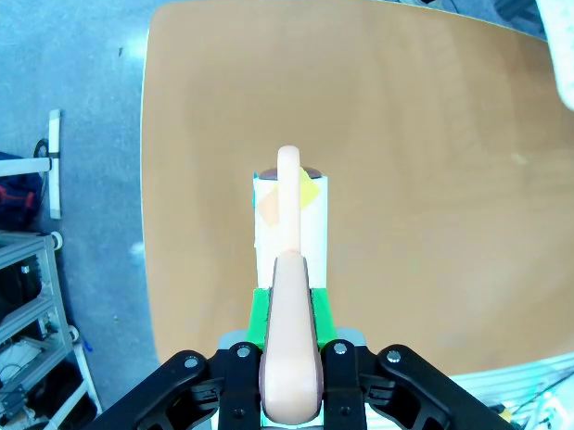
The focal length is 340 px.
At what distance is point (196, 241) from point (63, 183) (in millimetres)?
1246

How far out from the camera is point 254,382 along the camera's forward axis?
0.316 ft

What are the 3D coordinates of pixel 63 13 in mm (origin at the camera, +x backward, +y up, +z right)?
(-1185, 1004, -1106)

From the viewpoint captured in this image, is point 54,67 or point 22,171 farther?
point 54,67

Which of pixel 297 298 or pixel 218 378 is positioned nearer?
pixel 218 378

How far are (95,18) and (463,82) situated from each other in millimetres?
1555

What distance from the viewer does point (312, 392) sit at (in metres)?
0.092

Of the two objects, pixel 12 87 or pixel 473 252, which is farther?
pixel 12 87

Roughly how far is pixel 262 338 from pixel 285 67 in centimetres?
39.7

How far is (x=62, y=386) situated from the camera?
1.300m

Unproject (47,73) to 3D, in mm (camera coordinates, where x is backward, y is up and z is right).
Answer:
(-1233, 688, -1156)

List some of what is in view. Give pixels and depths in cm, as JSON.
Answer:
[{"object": "table", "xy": [437, 177], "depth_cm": 44.6}, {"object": "handle", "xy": [288, 298], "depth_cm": 13.5}]

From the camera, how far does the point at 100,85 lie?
1.241 meters

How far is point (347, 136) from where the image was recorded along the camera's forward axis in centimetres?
44.2

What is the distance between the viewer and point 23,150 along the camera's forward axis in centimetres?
129.3

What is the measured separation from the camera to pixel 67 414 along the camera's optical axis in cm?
119.4

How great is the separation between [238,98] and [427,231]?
32.5 cm

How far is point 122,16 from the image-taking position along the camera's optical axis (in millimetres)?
1191
